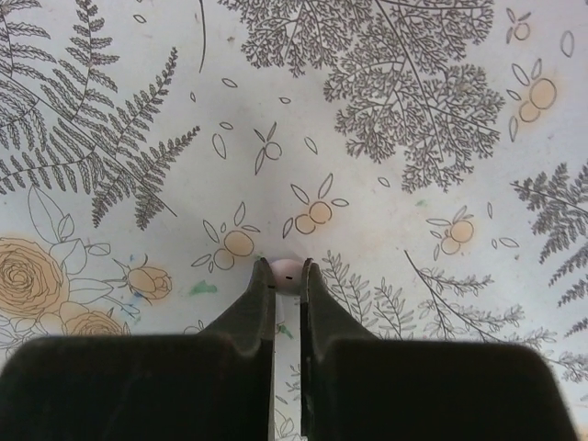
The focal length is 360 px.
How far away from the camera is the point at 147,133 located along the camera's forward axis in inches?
5.46

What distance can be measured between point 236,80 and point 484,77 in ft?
0.304

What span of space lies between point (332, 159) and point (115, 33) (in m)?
0.091

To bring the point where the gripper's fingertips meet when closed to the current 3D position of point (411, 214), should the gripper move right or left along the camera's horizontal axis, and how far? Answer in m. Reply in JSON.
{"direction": "right", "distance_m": 0.050}

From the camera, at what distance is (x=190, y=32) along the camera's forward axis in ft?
0.419

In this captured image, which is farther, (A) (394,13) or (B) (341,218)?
(B) (341,218)

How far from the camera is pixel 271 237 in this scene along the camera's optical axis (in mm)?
152

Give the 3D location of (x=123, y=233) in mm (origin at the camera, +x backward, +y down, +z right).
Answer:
(-151, 4, -72)

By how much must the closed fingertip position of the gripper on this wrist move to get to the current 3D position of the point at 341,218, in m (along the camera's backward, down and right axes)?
(-0.001, -0.022, 0.021)

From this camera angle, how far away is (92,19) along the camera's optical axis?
0.414 feet

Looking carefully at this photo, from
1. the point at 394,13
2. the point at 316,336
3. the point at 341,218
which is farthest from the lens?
the point at 341,218

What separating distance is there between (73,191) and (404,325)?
0.155m

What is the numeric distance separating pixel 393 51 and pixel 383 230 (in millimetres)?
69

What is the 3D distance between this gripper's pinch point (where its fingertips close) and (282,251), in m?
0.010

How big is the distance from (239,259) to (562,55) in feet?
0.482

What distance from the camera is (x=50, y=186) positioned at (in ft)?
0.474

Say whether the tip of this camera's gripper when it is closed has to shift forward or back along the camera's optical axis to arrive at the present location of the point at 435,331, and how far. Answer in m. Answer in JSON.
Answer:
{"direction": "forward", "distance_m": 0.019}

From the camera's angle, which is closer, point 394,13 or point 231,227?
point 394,13

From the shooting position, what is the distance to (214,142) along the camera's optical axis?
5.51 inches

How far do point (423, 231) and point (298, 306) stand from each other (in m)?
0.064

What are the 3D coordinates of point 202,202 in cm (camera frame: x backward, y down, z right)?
(-14.7, -0.9, -3.7)

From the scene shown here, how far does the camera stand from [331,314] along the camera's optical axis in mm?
90

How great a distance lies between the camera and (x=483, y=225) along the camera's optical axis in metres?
0.152

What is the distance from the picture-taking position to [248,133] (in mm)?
139

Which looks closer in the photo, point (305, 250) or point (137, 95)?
point (137, 95)

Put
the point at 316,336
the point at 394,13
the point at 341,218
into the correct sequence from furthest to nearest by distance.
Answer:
the point at 341,218
the point at 394,13
the point at 316,336

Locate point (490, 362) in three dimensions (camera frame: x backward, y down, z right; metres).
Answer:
(-0.032, 0.013, 0.018)
